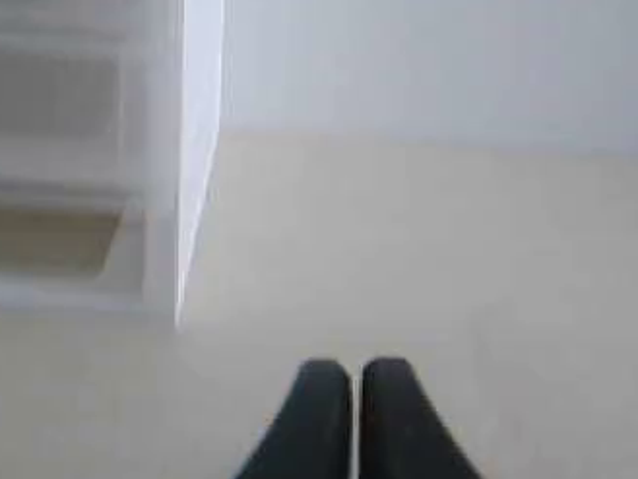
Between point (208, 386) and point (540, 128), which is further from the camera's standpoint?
point (540, 128)

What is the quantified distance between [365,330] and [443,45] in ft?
0.803

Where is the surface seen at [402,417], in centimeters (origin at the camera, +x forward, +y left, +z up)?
(10.0, -0.9, -1.8)

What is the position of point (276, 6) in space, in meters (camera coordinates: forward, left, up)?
(0.644, 0.029, 0.159)

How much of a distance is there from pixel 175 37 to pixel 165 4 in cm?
1.7

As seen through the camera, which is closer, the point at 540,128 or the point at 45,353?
the point at 45,353

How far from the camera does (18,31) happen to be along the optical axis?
0.414 meters

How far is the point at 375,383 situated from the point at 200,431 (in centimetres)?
33.4

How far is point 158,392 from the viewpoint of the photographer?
0.454 m

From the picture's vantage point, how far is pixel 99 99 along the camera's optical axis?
0.432 metres

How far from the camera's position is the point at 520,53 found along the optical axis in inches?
25.99

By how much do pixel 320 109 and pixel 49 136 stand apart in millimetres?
274

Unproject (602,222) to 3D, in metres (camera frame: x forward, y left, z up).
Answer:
(0.634, -0.190, 0.012)

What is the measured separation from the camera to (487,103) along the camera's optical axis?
2.231 feet

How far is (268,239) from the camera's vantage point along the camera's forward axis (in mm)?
580

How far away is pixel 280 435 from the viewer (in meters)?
0.094

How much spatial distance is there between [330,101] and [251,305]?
0.213 metres

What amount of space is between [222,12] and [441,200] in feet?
0.641

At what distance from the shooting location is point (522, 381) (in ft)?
1.575

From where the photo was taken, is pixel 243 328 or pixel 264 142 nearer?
pixel 243 328

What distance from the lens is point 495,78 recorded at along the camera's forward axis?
670 mm
